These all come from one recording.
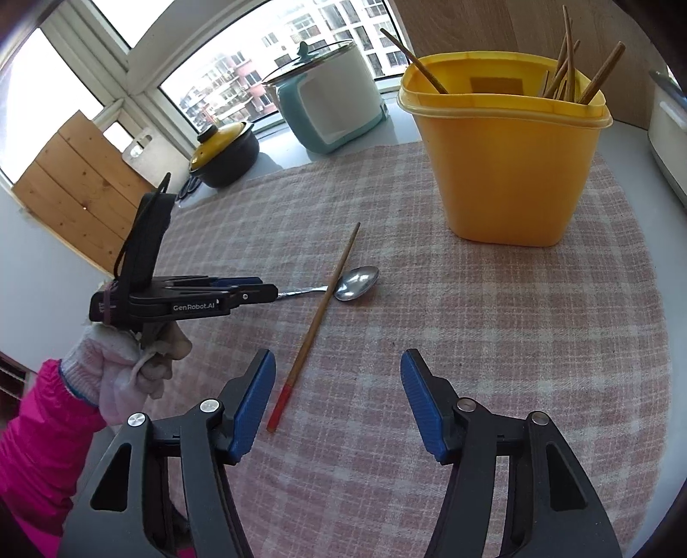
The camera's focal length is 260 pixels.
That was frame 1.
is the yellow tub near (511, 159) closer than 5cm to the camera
no

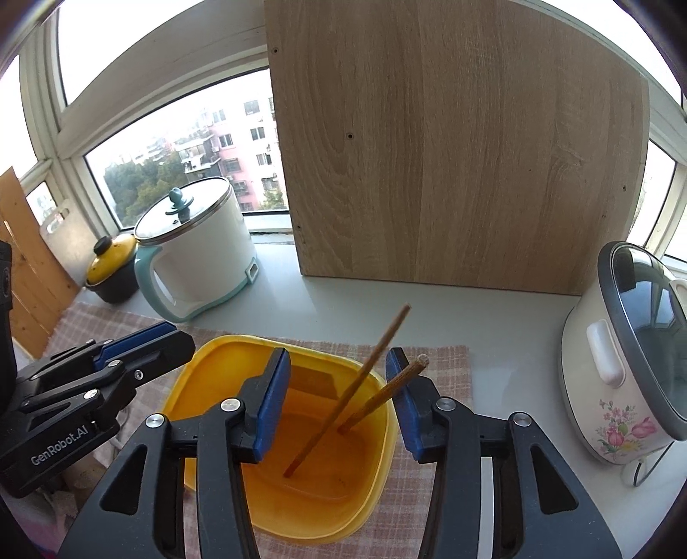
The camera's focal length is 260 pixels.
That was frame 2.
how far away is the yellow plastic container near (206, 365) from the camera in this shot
17.0cm

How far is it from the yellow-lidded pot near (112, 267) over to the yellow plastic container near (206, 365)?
40.9cm

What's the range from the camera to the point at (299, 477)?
21.3cm

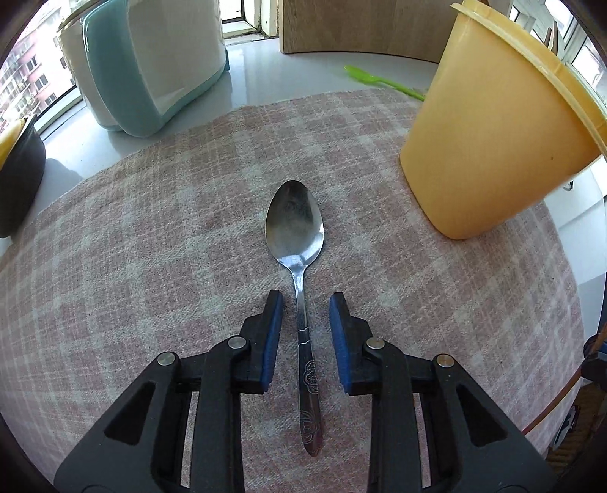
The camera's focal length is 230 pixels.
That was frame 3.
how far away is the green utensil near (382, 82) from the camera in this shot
22.2cm

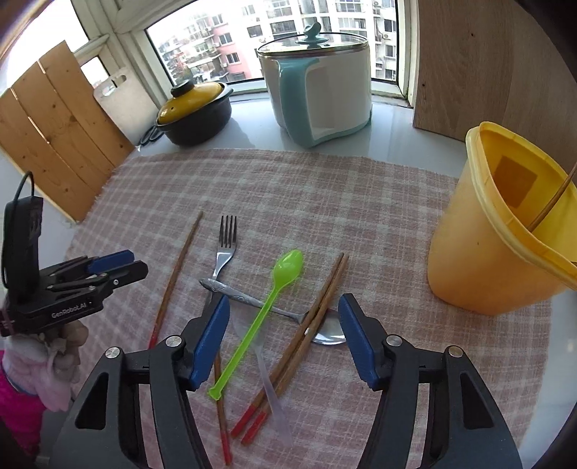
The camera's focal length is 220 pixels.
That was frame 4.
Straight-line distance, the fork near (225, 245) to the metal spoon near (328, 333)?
15.2cm

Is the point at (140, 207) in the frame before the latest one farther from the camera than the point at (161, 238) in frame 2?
no

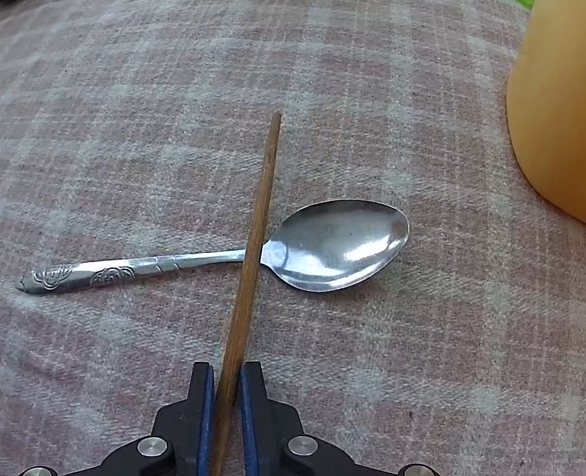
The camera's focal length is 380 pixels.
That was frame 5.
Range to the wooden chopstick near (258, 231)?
14.0cm

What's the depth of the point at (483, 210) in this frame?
14.5cm

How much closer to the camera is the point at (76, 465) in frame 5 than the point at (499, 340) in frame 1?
6.0cm

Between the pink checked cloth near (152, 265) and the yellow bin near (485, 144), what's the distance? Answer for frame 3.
20.0cm

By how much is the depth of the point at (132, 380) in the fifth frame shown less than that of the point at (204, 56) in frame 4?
29.1cm

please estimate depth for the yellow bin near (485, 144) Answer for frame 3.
8.3cm

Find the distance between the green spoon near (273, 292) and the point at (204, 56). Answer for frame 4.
61.4cm

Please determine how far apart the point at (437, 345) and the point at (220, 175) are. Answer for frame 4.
35.7cm

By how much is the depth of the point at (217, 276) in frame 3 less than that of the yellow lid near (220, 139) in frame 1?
29.9cm

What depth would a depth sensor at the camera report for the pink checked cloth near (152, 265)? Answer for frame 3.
12.4cm

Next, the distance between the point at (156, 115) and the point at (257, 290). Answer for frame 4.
63.6cm

